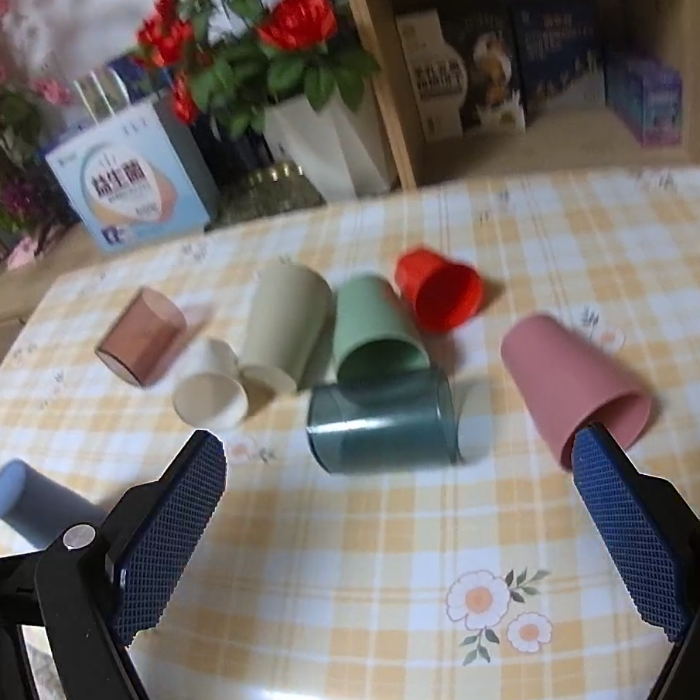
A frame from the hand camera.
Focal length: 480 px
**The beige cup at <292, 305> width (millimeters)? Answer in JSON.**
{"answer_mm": 66}

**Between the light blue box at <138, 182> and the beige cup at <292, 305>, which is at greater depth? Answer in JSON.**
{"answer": "light blue box"}

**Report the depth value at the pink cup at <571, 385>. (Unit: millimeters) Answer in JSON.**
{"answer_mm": 277}

